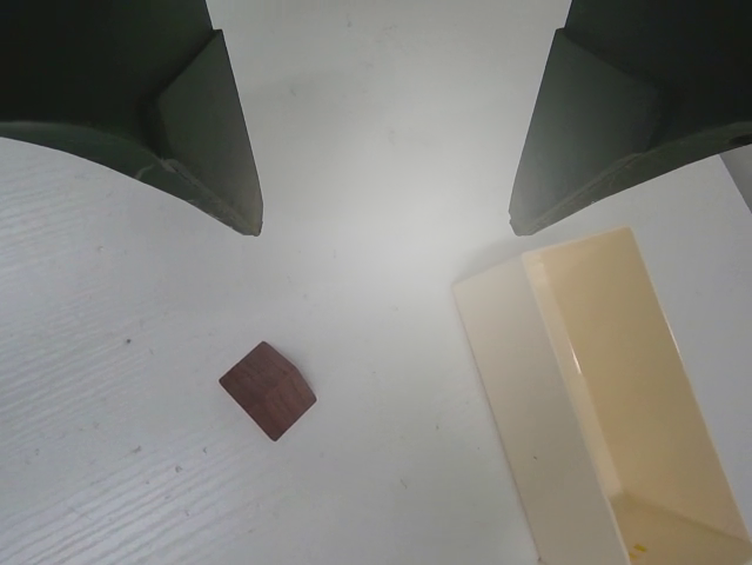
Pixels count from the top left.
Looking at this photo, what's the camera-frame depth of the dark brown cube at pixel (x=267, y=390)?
8.3 in

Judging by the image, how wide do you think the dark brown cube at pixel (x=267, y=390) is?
1.6 in

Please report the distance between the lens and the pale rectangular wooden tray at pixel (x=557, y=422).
8.3 in

